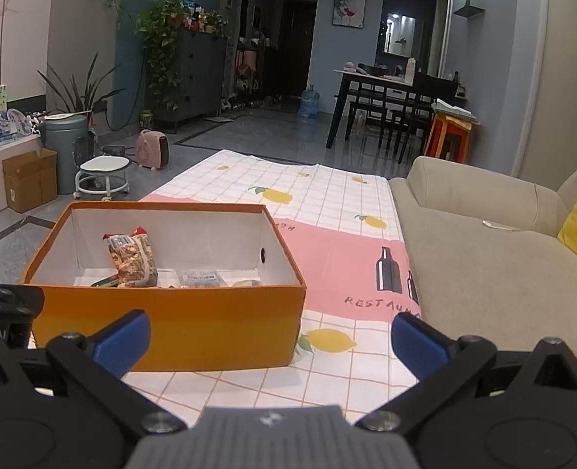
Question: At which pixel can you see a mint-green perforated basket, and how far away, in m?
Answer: no mint-green perforated basket visible

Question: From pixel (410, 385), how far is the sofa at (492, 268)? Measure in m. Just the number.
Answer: 0.43

